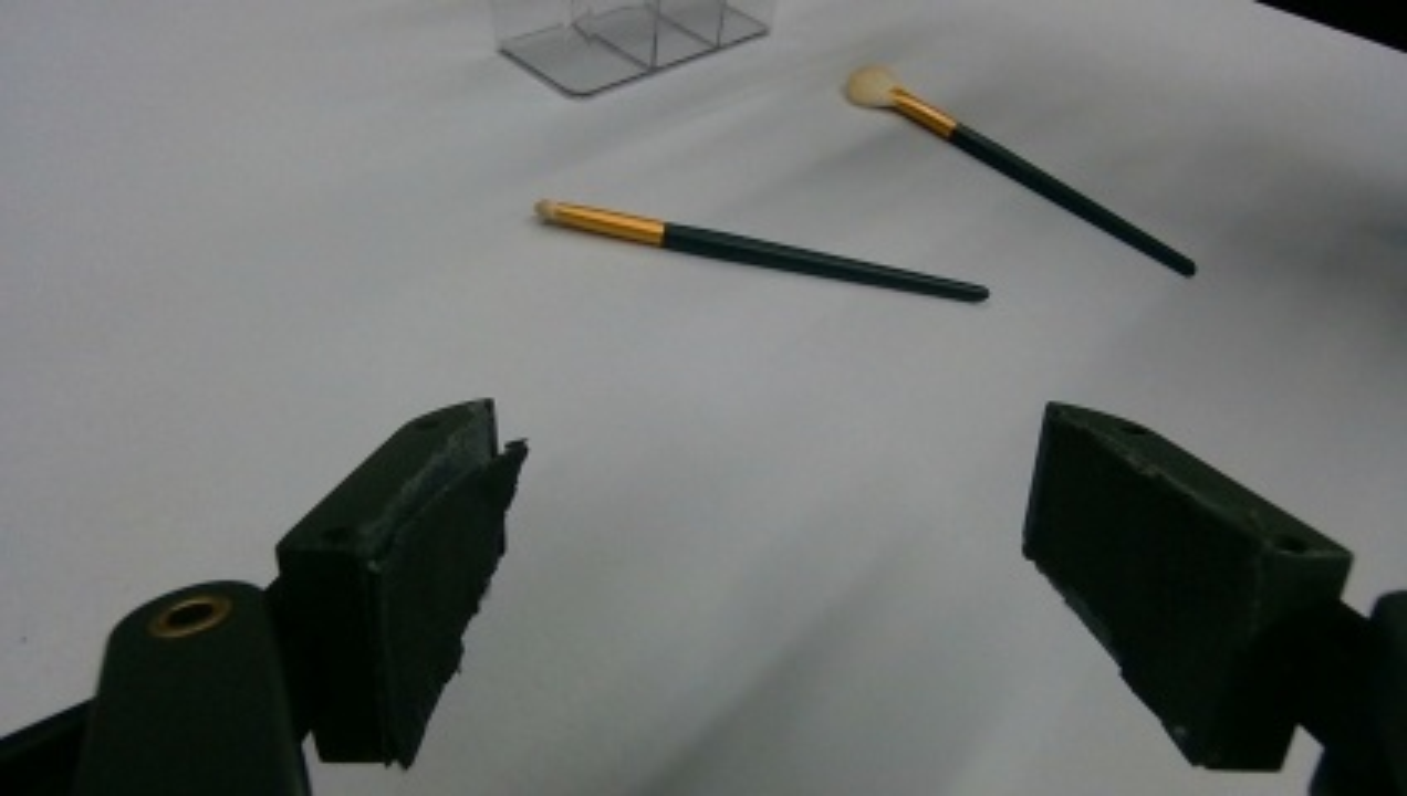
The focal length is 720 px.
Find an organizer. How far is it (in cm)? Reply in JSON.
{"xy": [592, 44], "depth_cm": 32.0}
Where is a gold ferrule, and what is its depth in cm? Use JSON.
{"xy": [632, 227], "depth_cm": 23.8}
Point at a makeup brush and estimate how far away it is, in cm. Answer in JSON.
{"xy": [877, 91], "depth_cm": 31.7}
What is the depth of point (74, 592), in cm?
14.8
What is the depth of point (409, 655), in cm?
6.7
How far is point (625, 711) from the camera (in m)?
0.15
